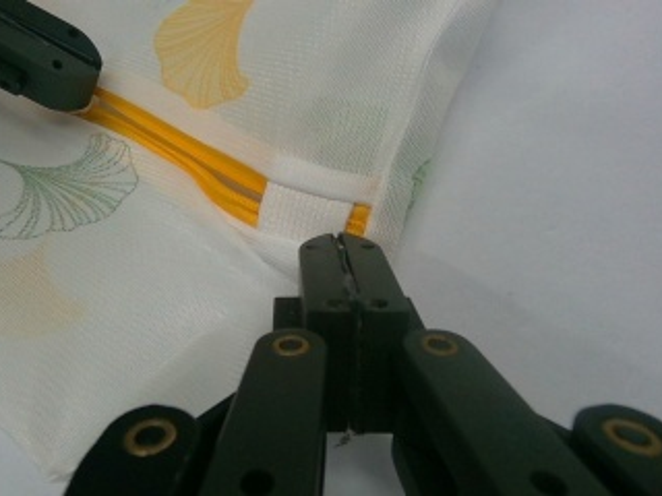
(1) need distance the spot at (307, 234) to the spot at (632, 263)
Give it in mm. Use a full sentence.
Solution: The direct distance between the spot at (307, 234) and the spot at (632, 263) works out to 73 mm.
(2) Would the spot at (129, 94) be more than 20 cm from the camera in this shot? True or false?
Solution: False.
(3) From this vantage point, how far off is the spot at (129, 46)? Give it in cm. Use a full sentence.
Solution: The spot at (129, 46) is at a depth of 15.9 cm.
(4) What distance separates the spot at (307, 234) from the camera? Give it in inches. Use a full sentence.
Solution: Relative to the camera, the spot at (307, 234) sits at a depth of 4.1 in.
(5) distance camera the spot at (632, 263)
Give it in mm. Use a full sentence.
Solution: The range from the camera to the spot at (632, 263) is 105 mm.
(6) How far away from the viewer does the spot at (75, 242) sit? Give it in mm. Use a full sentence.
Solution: The range from the camera to the spot at (75, 242) is 121 mm.
